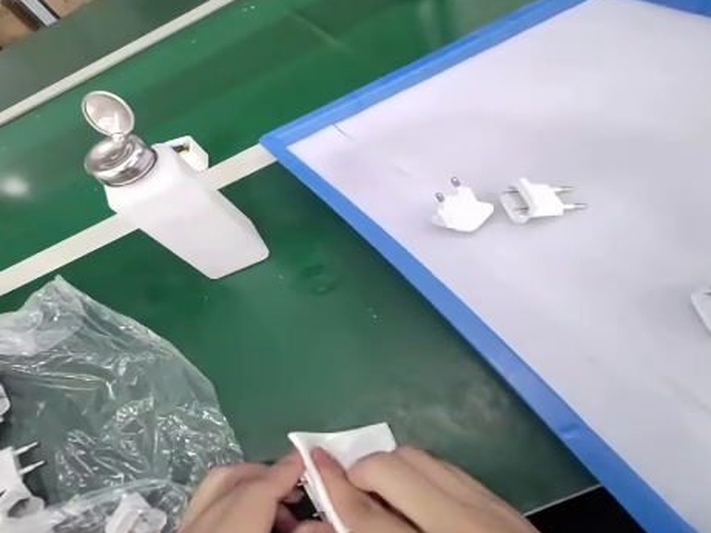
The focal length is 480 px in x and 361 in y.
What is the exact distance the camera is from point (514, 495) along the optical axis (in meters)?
0.29

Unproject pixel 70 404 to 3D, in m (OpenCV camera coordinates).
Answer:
(-0.215, 0.141, 0.348)

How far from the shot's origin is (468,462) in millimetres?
301

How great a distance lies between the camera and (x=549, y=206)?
0.33 metres

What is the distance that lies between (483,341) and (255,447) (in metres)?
0.16

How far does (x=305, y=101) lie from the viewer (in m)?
0.55

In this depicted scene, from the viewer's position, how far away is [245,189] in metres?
0.44

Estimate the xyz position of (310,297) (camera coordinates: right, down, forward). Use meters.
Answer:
(-0.035, 0.029, 0.361)

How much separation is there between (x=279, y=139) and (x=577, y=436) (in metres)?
0.32

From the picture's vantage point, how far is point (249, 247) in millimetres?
371

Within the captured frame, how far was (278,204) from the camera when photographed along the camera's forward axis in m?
0.41

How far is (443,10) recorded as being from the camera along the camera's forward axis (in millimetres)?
1555

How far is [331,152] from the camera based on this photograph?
0.41 meters

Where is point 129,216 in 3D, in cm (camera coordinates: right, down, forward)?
(-13.8, -3.9, 27.2)

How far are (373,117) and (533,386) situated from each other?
29.0 centimetres
